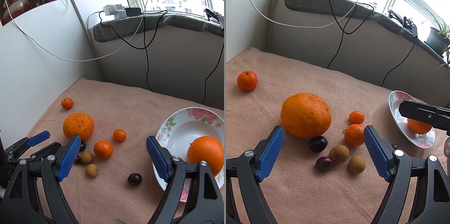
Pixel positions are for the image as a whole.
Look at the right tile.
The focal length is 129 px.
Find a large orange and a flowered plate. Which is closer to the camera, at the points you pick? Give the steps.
Large orange: at (306, 114), depth ≈ 15.4 cm
Flowered plate: at (396, 100), depth ≈ 30.3 cm
Comparison: 15.4 < 30.3
Closer: large orange
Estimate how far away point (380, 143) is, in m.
0.08
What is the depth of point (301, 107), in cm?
15.7
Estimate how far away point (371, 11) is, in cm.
34.4
